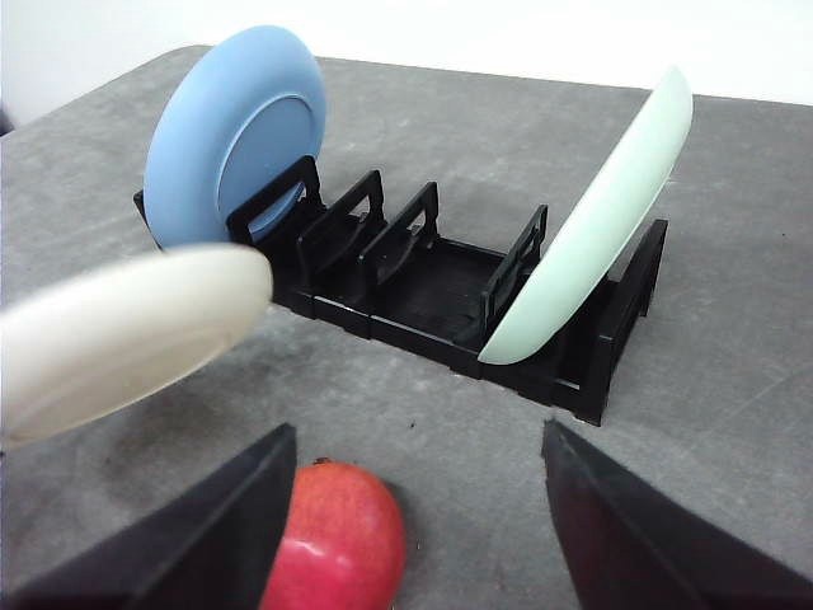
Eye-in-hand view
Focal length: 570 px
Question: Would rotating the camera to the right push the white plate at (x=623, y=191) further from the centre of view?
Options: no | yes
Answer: no

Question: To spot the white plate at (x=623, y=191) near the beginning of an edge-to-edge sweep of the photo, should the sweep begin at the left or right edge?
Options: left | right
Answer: right

